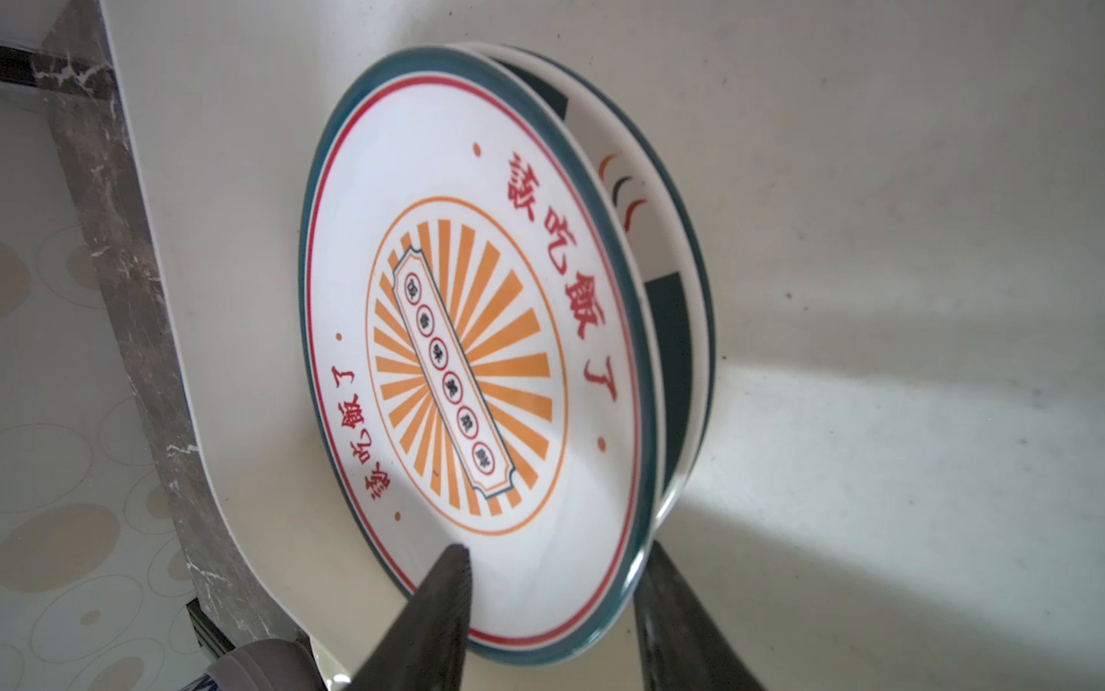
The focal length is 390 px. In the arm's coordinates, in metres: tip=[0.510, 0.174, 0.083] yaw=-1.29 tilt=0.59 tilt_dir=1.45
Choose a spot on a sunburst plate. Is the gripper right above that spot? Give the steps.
Sunburst plate: pixel (467, 359)
Where the gripper would land: (569, 537)
Gap right in the image ≈ -0.050 m
Gap up in the image ≈ 0.034 m
Image right, in the arm's axes = (cos(yaw), sin(yaw)) = (cos(-1.29), sin(-1.29)) = (0.277, -0.961)
Image up, in the arm's axes = (-sin(yaw), cos(yaw)) = (0.961, 0.277)
Move = gap right × image right + gap up × image up = -0.050 × (0.277, -0.961) + 0.034 × (0.961, 0.277) = (0.019, 0.057) m
New position = tip + move = (0.510, 0.174) + (0.019, 0.057) = (0.529, 0.231) m
Distance to move = √(0.019² + 0.057²) = 0.060 m
Lined up (within 0.02 m)? 0.060 ≥ 0.02, so no
